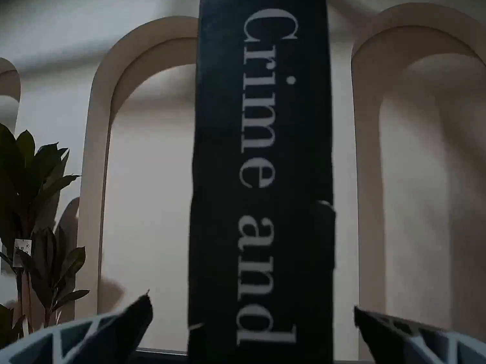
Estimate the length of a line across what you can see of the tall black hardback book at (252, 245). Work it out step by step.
Physical size ≈ 4.1 cm
Edge pixels: (189, 244), (333, 247)
Size in pixels = sqrt((333 - 189)^2 + (247 - 244)^2) = 144 px
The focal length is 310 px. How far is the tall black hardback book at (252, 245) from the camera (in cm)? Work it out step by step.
Depth = focal length * physical size / size in pixels = 310 * 4.1 / 144 = 8.8 cm
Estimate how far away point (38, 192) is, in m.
1.385
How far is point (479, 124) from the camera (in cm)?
143.3
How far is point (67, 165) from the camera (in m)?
1.497
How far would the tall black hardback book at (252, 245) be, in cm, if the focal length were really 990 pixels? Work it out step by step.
Depth = focal length * physical size / size in pixels = 990 * 4.1 / 144 = 28.2 cm
